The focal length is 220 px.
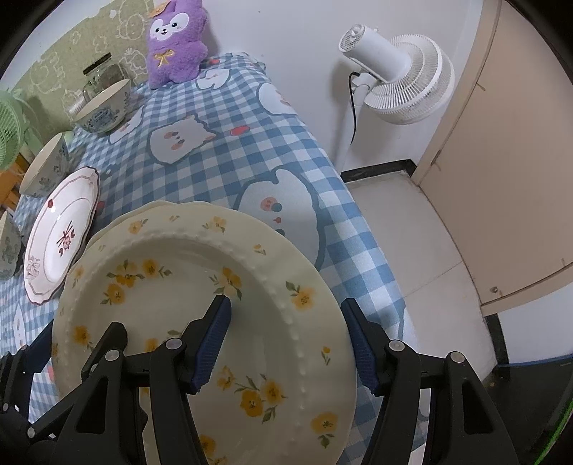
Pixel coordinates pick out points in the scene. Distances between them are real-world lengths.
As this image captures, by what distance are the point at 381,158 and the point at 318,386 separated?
45.53 inches

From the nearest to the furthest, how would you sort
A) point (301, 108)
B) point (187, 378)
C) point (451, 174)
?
1. point (187, 378)
2. point (301, 108)
3. point (451, 174)

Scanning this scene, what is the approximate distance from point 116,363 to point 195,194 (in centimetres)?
16.0

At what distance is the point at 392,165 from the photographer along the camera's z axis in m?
1.073

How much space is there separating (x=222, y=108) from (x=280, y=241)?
242 mm

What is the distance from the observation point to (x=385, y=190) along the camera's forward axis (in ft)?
3.543

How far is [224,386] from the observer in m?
0.105

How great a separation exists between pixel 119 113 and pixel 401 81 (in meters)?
0.578

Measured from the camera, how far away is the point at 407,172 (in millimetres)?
1121

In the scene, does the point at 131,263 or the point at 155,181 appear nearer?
the point at 131,263

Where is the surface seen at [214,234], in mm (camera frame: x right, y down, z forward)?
(-41, -6, 122)

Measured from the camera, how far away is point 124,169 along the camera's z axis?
211 mm

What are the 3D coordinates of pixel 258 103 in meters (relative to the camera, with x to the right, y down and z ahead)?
(-0.036, -0.187, 0.246)

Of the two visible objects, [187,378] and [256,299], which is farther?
[256,299]

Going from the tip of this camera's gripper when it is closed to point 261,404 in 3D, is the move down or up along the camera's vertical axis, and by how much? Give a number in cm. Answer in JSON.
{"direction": "down", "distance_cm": 4.8}

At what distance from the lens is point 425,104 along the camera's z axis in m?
0.330

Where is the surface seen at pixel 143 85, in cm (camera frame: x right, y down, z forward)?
(-33.9, -38.3, 33.8)

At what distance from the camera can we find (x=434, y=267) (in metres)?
0.897

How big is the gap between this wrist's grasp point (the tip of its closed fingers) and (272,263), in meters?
0.033

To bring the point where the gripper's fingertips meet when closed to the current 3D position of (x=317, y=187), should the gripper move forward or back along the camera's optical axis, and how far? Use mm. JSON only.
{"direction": "forward", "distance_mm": 53}

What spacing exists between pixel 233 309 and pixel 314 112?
724mm

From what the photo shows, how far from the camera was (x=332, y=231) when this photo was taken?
6.52 inches

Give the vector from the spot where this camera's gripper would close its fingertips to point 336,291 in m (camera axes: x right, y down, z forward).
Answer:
(0.034, -0.005, 0.018)

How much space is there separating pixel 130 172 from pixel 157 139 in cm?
5.9

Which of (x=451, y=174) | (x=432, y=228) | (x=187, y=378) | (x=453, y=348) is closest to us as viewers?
(x=187, y=378)

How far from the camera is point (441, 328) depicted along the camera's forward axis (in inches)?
30.62

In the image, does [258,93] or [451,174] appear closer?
[258,93]
